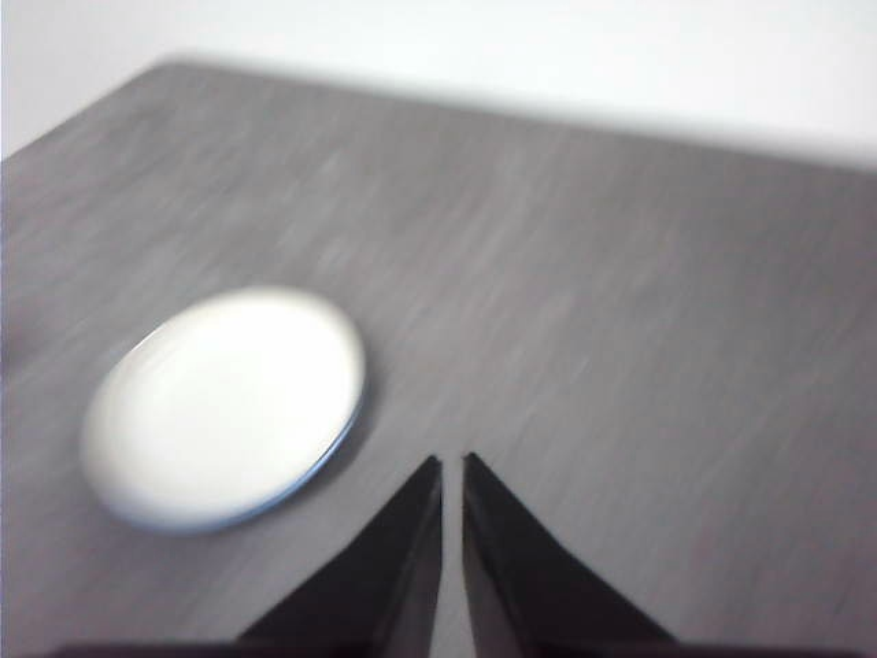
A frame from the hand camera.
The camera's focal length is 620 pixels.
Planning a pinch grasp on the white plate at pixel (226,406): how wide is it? About 24.9 cm.
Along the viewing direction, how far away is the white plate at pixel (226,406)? About 51.3 cm.
